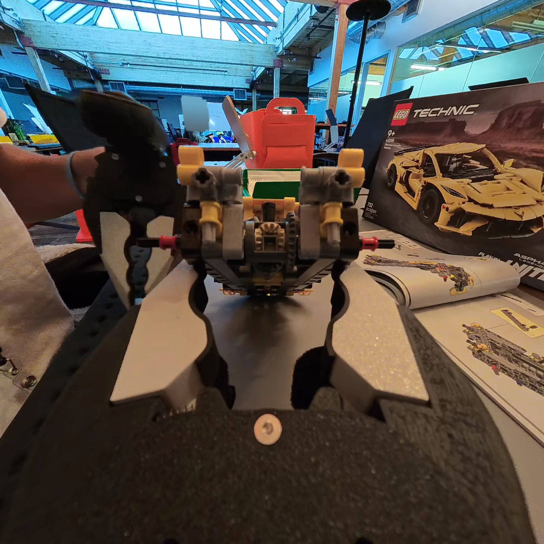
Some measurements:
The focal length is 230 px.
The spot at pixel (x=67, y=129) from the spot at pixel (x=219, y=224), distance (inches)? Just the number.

45.7

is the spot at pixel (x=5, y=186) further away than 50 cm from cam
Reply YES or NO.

NO.

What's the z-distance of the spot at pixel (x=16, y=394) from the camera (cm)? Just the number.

18.7

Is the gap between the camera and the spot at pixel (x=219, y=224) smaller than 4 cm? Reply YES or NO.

NO.

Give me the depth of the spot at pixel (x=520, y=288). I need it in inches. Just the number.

13.9

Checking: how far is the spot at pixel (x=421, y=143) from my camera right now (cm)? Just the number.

46.1

